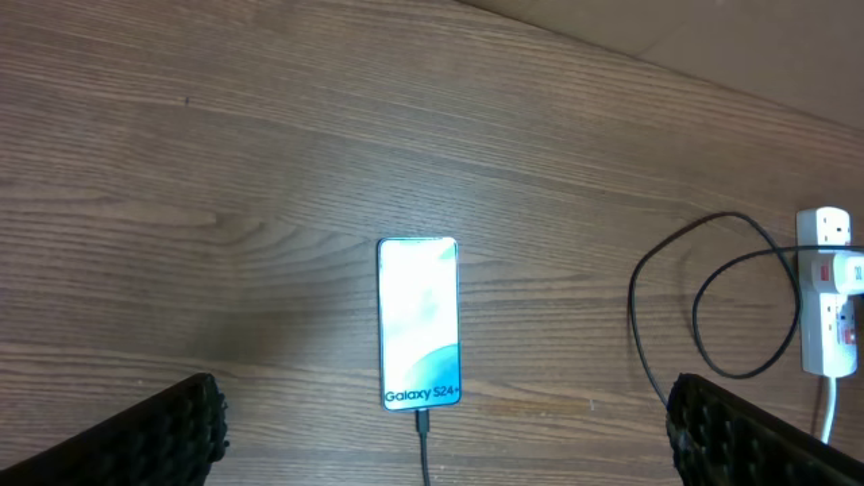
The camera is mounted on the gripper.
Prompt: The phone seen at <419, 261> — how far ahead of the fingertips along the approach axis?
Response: Around 29.1 cm forward.

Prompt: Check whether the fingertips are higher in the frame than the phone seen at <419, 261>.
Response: No.

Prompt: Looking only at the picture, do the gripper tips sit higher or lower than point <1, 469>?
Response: In the picture, the gripper tips appear higher than point <1, 469>.

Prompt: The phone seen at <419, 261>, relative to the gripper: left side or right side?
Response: Hmm, left.

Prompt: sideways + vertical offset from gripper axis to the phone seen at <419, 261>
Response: It's 1.3 cm left and 12.3 cm down.

